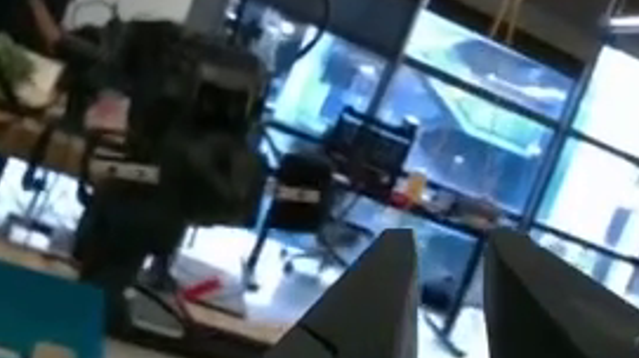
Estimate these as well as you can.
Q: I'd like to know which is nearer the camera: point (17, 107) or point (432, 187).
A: point (17, 107)
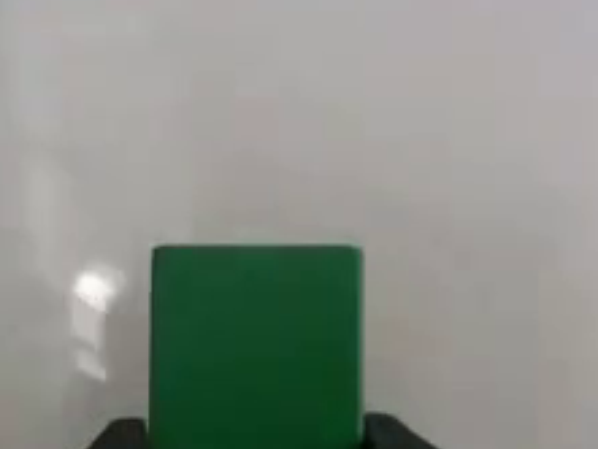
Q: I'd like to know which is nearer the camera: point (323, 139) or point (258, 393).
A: point (258, 393)
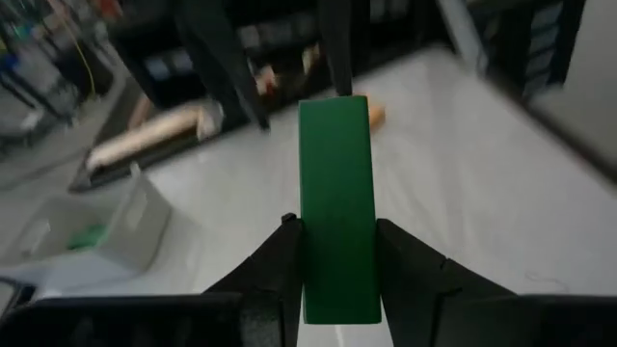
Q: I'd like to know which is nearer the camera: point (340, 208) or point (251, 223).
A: point (340, 208)
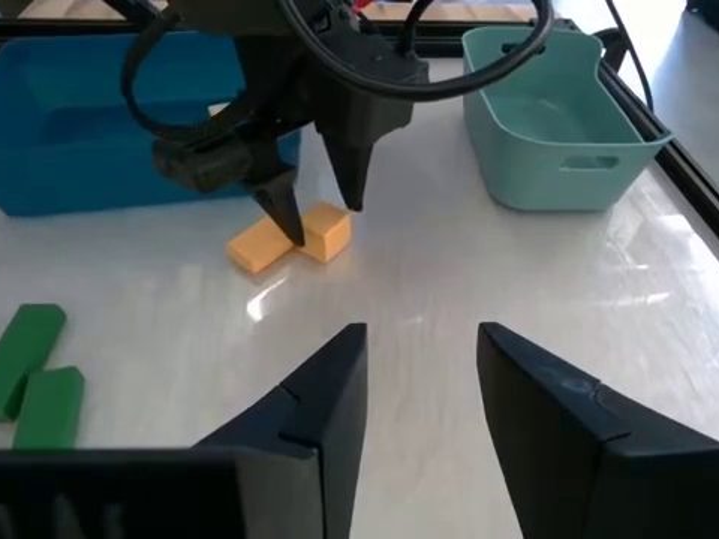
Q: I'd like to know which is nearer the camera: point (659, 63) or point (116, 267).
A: point (116, 267)
